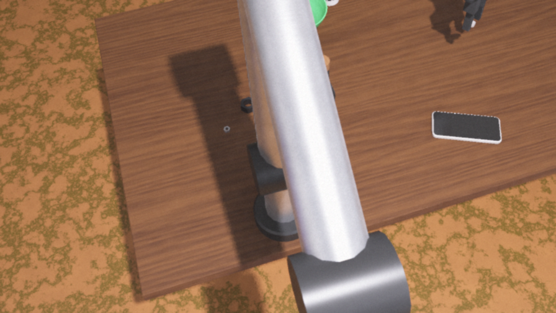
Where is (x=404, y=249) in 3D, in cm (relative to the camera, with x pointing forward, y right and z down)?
(174.9, 42.1, 31.0)

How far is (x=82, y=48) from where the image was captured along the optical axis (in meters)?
2.346

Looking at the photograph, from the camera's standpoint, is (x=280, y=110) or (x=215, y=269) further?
(x=215, y=269)

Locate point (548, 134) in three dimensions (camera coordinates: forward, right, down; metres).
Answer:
(1.128, 0.579, -0.047)

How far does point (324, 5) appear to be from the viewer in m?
1.311

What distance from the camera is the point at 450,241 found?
1760 mm

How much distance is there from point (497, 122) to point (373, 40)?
1.185ft

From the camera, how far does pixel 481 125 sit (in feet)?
3.733

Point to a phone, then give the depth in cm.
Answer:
[466,127], 113.7 cm

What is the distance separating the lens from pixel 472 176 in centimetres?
107.8

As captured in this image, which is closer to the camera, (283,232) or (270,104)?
(270,104)

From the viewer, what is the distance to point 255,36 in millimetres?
547

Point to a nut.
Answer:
[244,103]

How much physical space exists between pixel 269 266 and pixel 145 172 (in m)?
0.746

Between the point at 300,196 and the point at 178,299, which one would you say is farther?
the point at 178,299

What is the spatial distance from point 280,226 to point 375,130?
32.5cm

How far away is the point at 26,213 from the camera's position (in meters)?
1.883

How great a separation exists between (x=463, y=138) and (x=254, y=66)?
2.012ft

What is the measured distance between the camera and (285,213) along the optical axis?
0.966 metres
